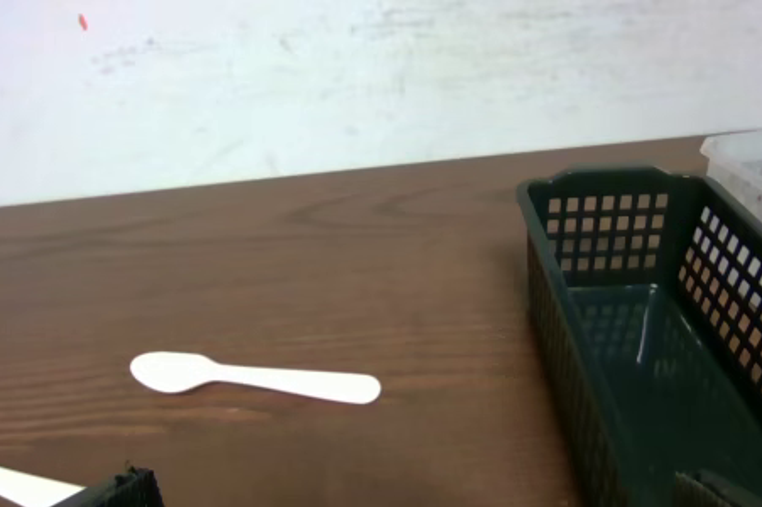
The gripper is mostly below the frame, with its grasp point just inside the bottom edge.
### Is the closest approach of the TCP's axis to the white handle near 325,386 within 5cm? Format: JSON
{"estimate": false}

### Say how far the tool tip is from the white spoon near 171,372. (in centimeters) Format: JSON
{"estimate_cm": 30.2}

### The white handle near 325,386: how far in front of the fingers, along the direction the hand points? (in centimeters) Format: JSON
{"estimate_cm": 21.0}

